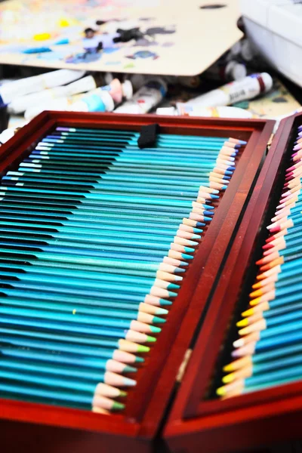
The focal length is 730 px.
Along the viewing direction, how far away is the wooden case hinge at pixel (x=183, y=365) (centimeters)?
around 42.1 centimeters

